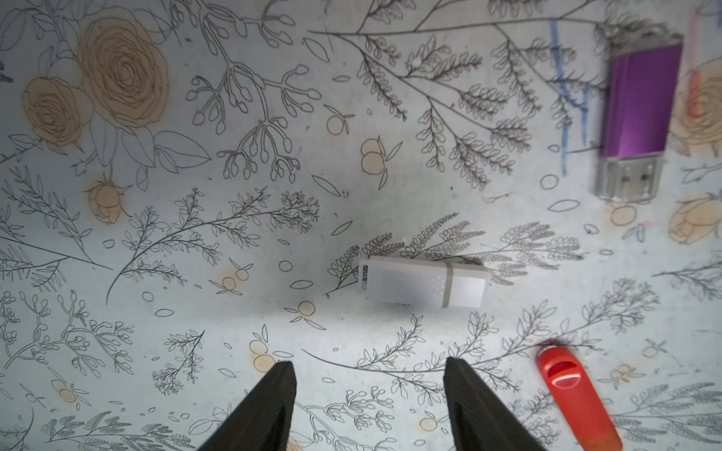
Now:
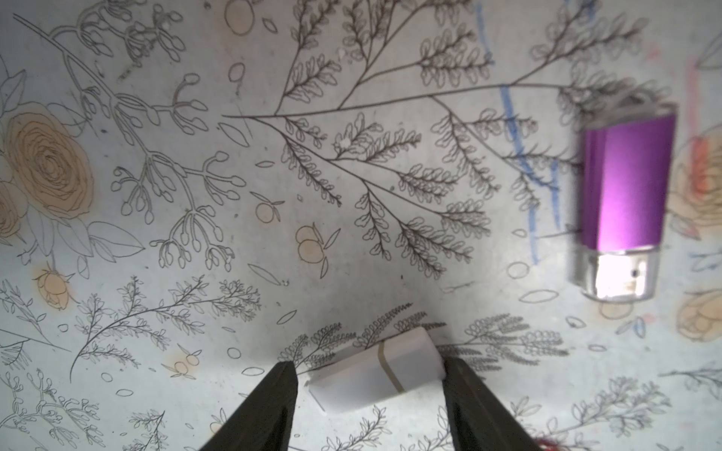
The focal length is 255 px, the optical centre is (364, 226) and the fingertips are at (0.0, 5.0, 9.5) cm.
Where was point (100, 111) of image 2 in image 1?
[187, 20]
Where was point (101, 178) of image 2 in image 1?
[177, 87]
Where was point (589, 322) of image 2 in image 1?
[602, 229]
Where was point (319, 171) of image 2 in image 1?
[390, 87]
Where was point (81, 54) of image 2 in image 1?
out of view
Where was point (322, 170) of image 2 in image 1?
[393, 87]
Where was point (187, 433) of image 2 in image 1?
[225, 353]
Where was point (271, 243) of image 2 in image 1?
[337, 155]
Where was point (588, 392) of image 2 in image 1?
[596, 293]
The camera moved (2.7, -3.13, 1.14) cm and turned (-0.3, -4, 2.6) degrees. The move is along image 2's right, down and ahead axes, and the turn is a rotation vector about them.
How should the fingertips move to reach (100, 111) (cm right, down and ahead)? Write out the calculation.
Same point in image 1: (187, 20)
Lens distortion: small
With the camera's turn undone = (187, 20) rotated by (0.3, 4, -2.6) degrees = (203, 35)
Disparity in x = 203 - 100 = 103 px
Pixels from centre = 203 - 364 = -161 px
Depth = (focal length × move right - pixels from centre × move ahead) / disparity = (255 × 2.7 - (-161) × 1.14) / 103 = (688.5 - (-183.54)) / 103 = 872.04 / 103 = 8.5 cm
Right of the camera ≈ -8.8 cm
Down from the camera ≈ -3.6 cm
Offset = (right, down, depth) - fingertips = (-8.8, -3.6, 8.5) - (0.0, 5.0, 9.5) = (-8.8, -8.6, -1.0) cm
Between the fingers? no
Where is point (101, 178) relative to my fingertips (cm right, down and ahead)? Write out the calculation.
Same point in image 1: (177, 87)
Lens distortion: small
With the camera's turn undone = (177, 87) rotated by (0.3, 4, -2.6) degrees = (197, 100)
Disparity in x = 197 - 101 = 96 px
Pixels from centre = 197 - 364 = -167 px
Depth = (focal length × move right - pixels from centre × move ahead) / disparity = (255 × 2.7 - (-167) × 1.14) / 96 = (688.5 - (-190.38)) / 96 = 878.88 / 96 = 9.2 cm
Right of the camera = (x - centre x) × depth / focal length = (101 - 364) × 9.2 / 255 = -9.5 cm
Down from the camera = (y - centre y) × depth / focal length = (178 - 226) × 9.2 / 255 = -1.7 cm
Offset = (right, down, depth) - fingertips = (-9.5, -1.7, 9.2) - (0.0, 5.0, 9.5) = (-9.5, -6.7, -0.3) cm
Between the fingers? no
